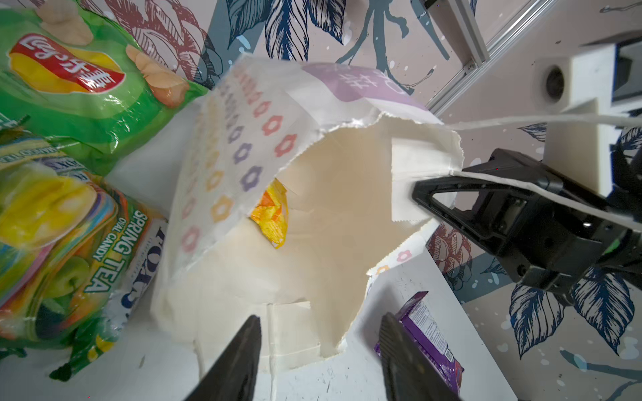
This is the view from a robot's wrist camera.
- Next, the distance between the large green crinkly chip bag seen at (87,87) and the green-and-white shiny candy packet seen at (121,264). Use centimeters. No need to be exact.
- 15 cm.
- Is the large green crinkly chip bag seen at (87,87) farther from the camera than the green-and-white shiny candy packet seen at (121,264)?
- Yes.
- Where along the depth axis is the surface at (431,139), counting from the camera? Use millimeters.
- 166 mm.
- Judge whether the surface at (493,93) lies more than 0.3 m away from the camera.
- Yes.
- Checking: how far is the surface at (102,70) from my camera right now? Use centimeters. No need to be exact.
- 21 cm.
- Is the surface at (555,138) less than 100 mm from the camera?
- No.
